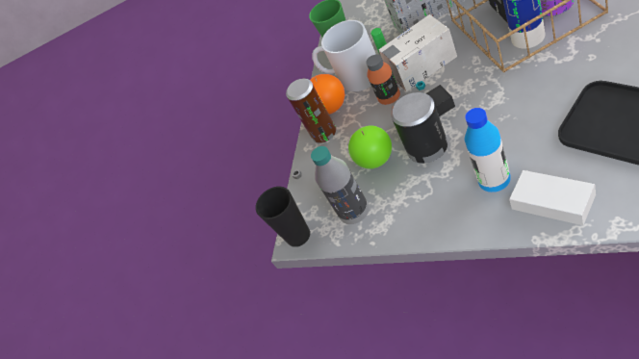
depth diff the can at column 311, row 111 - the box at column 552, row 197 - 0.22 meters
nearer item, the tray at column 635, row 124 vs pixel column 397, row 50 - The tray at column 635, row 124
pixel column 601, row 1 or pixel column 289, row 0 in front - Pixel column 601, row 1
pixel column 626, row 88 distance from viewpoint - 1.09 meters
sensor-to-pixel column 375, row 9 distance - 1.48 meters
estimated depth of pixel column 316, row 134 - 1.26 meters
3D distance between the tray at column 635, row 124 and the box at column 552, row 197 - 0.19 meters
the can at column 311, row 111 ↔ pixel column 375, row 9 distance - 0.39 meters
